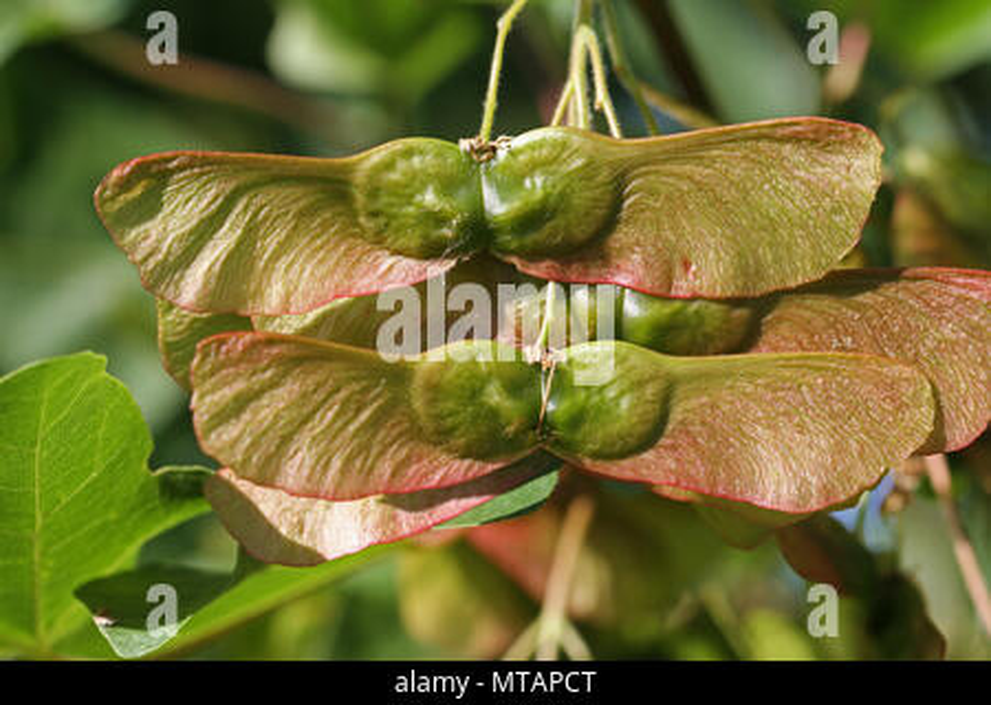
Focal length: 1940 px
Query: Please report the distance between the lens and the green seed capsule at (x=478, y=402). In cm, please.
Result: Approx. 11.6 centimetres.
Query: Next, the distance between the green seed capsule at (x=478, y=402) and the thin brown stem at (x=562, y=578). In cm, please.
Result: Approx. 5.0 centimetres.
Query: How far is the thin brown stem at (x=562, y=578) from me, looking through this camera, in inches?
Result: Approx. 6.4 inches.
